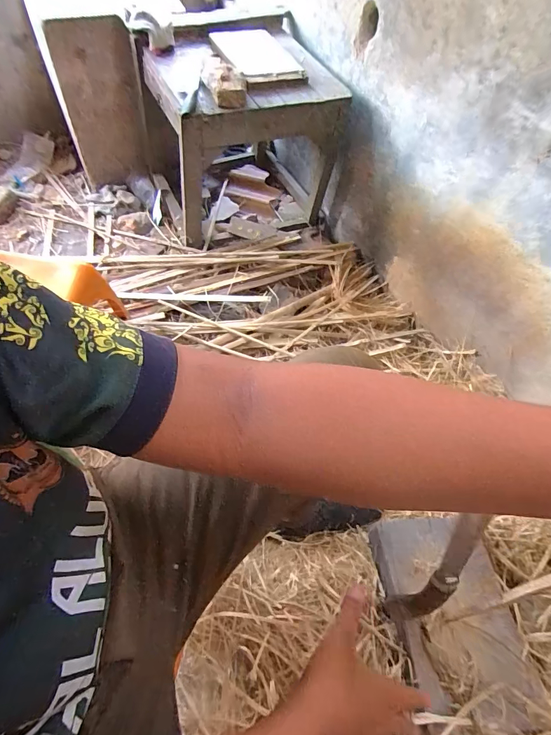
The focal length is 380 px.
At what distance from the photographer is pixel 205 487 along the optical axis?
38.9 cm

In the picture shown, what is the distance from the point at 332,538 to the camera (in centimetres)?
72.5

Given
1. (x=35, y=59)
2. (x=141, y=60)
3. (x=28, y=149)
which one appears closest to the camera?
(x=141, y=60)

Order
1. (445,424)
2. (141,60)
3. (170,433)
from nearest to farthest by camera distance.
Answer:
1. (445,424)
2. (170,433)
3. (141,60)

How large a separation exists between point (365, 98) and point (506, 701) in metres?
1.11

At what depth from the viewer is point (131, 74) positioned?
34.81 inches

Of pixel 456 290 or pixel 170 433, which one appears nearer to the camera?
pixel 170 433

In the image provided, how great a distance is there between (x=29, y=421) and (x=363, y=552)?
2.117 feet

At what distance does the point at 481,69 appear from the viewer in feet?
2.17

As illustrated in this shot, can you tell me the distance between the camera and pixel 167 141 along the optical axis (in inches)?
40.98

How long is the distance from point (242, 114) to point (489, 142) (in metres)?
0.49

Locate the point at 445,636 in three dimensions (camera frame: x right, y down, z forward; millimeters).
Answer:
(247, 393, 587)

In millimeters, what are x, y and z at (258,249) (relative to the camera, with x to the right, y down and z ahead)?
(-51, -344, 1091)

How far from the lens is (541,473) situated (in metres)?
0.18

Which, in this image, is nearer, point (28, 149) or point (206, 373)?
point (206, 373)

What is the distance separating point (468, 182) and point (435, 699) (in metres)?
0.87

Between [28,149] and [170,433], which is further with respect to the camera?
[28,149]

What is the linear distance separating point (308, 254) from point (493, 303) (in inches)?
19.64

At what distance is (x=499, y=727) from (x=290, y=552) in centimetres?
34.9

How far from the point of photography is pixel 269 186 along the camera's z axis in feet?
4.24

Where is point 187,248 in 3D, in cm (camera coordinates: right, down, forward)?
(-25.3, -34.1, 106.3)

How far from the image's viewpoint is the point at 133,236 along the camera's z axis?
108.8 cm

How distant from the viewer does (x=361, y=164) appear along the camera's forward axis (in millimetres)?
1005
